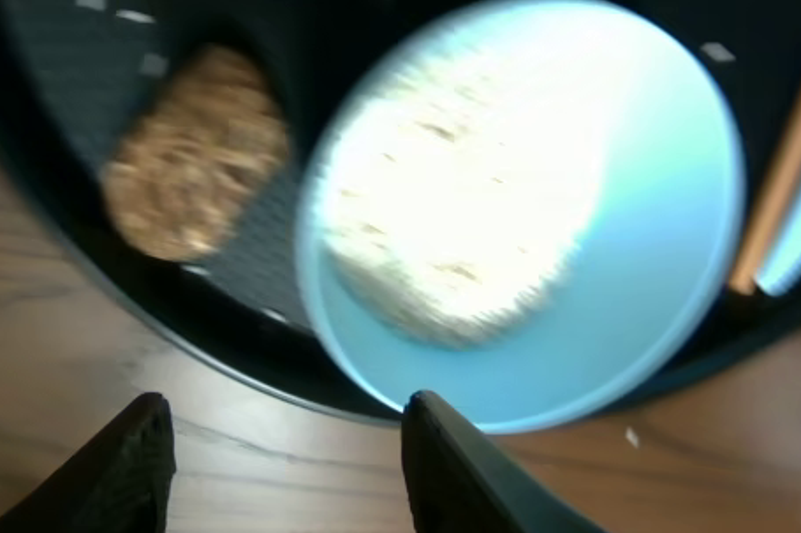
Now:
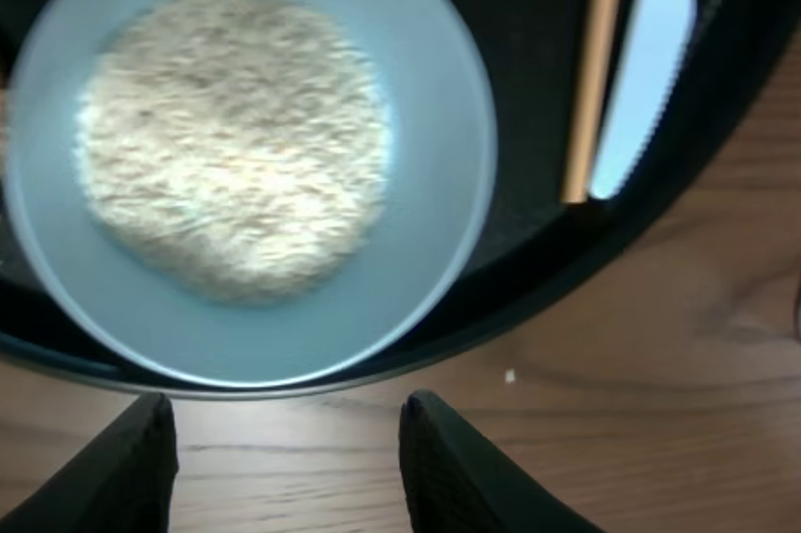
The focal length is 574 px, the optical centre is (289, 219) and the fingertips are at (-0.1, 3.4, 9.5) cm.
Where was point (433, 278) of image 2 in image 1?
[626, 356]
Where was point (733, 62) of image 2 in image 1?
out of view
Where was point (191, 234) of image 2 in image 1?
[396, 271]
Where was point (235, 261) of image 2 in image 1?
[433, 302]
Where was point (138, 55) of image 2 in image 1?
[399, 103]
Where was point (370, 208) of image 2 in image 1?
[563, 273]
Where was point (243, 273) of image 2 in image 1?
[440, 315]
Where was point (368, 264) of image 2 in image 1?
[552, 325]
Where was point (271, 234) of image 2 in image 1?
[472, 283]
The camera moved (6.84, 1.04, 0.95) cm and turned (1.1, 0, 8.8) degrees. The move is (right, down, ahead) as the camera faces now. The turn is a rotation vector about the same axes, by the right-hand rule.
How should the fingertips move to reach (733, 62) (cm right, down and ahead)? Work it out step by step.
Same point in image 1: out of view, so can't triangulate
Depth by eye ≈ 19.1 cm
Right of the camera ≈ 15.0 cm
Down from the camera ≈ -5.3 cm
From the fingertips = (right, down, depth) - fingertips = (15.0, -5.3, 19.1) - (-0.1, 3.4, 9.5) = (15.1, -8.7, 9.6) cm
Is that point where the fingertips would close? no
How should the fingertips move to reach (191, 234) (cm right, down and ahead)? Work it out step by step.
Same point in image 1: (396, 271)
Lens distortion: small
With the camera's turn undone = (396, 271) rotated by (-1.1, 0, -8.8) degrees = (404, 265)
Disparity in x = 404 - 191 = 213 px
Pixels from centre = 404 - 289 = 115 px
Depth = (focal length · move right - pixels from centre · move ahead) / disparity = (574 · 6.84 - 115 · 0.95) / 213 = (3926.16 - 109.25) / 213 = 3816.91 / 213 = 17.9 cm
Right of the camera = (x - centre x) · depth / focal length = (191 - 289) · 17.9 / 574 = -3.1 cm
Down from the camera = (y - centre y) · depth / focal length = (234 - 219) · 17.9 / 574 = 0.5 cm
From the fingertips = (right, down, depth) - fingertips = (-3.1, 0.5, 17.9) - (-0.1, 3.4, 9.5) = (-3.0, -2.9, 8.4) cm
Is that point where the fingertips would close? no
